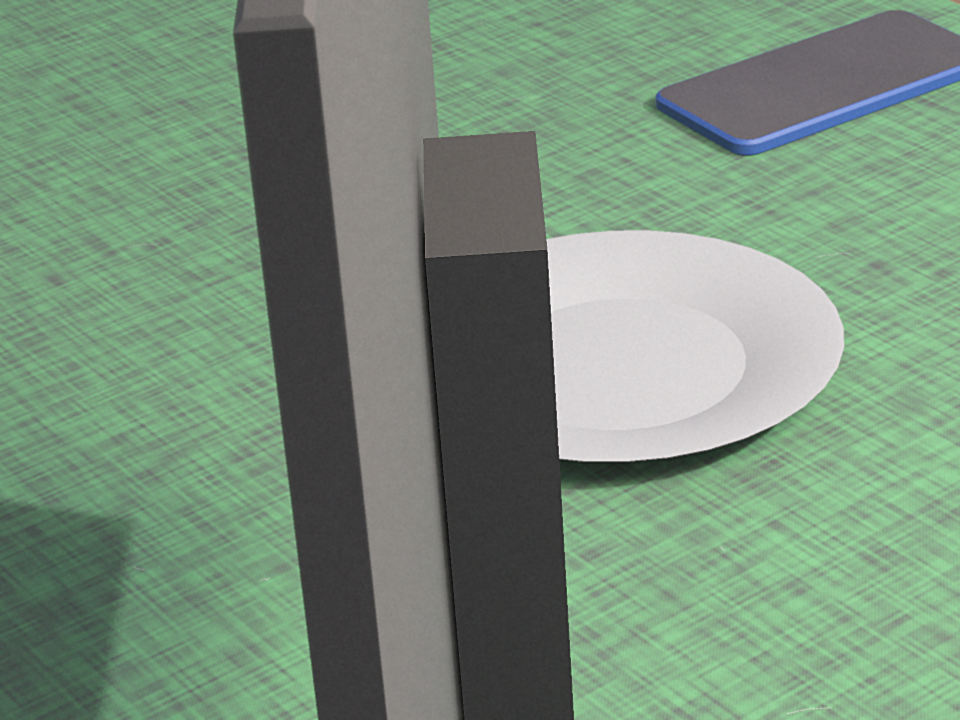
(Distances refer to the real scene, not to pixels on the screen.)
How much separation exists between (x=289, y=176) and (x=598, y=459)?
0.676 m

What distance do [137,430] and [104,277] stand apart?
0.128 metres

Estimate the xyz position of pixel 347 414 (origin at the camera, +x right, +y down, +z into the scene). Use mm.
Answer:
(-14, 6, 271)

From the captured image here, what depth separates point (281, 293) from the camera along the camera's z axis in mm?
263

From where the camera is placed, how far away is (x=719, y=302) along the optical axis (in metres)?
1.035

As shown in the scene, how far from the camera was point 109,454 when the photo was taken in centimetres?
97.9

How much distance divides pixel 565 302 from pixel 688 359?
0.068 m

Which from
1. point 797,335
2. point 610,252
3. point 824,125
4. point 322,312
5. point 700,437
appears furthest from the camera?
point 824,125

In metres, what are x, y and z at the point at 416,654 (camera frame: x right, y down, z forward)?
(-0.010, 0.044, 0.383)

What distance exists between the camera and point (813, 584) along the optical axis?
87.9 centimetres

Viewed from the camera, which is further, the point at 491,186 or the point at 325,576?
the point at 491,186

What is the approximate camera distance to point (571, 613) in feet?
2.867

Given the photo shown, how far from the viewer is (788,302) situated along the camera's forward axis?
102.0 cm

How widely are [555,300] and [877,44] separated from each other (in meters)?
0.280

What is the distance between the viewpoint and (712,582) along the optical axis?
0.884 meters

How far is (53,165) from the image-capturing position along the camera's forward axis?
119.7cm

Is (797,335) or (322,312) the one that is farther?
(797,335)

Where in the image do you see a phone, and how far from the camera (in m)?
(815, 82), 1.203 m
